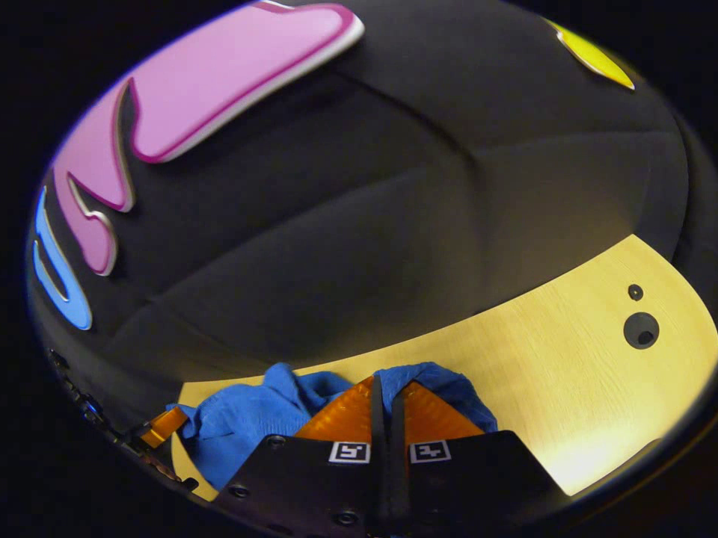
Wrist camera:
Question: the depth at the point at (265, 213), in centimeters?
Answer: The depth is 16.1 cm.

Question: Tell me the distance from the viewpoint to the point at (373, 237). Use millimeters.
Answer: Approximately 187 mm.

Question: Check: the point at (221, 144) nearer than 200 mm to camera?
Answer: Yes

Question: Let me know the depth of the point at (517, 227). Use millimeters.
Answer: Maybe 190 mm.

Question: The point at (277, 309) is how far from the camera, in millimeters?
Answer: Somewhere near 237 mm.

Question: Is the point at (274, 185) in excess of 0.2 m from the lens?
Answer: No

